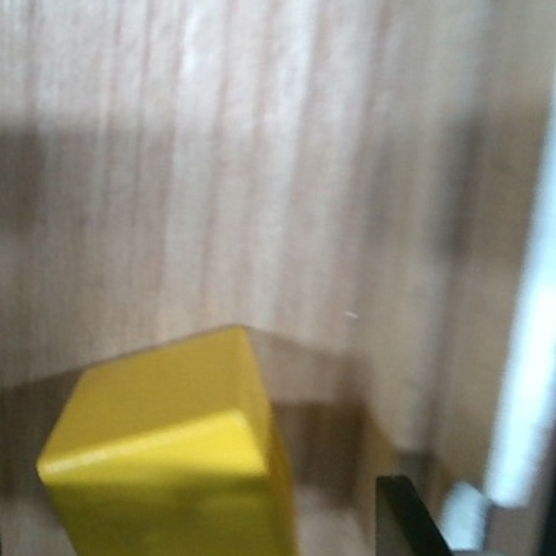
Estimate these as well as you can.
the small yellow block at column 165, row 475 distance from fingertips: 25 millimetres
